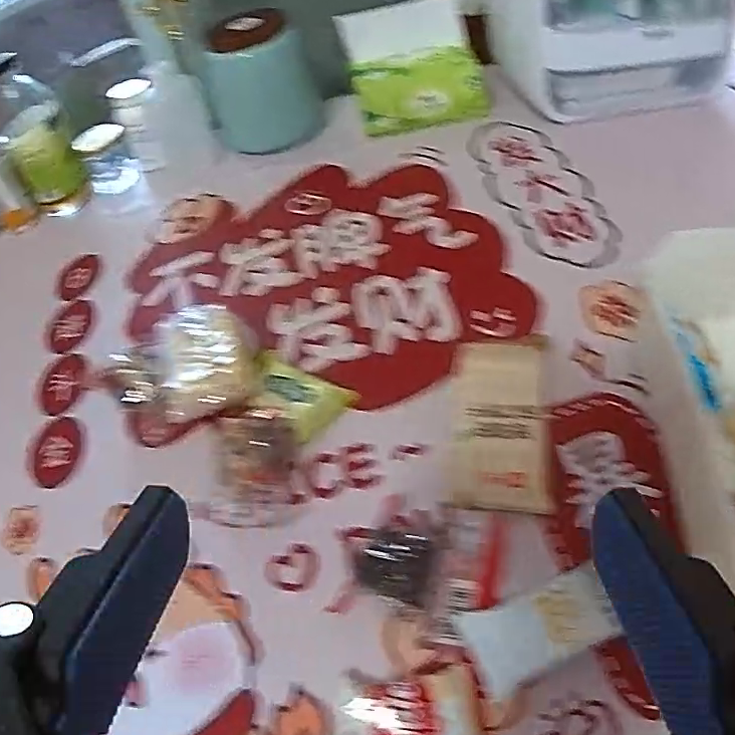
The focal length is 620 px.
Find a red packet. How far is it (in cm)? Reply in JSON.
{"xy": [418, 734], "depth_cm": 26.2}
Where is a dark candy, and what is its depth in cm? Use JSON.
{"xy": [398, 563], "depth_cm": 33.5}
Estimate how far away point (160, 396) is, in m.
0.402
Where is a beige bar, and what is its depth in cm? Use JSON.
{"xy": [495, 423], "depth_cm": 37.0}
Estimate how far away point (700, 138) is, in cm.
54.6
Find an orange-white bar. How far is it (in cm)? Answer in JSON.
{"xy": [548, 624], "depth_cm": 28.4}
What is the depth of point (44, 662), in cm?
6.4
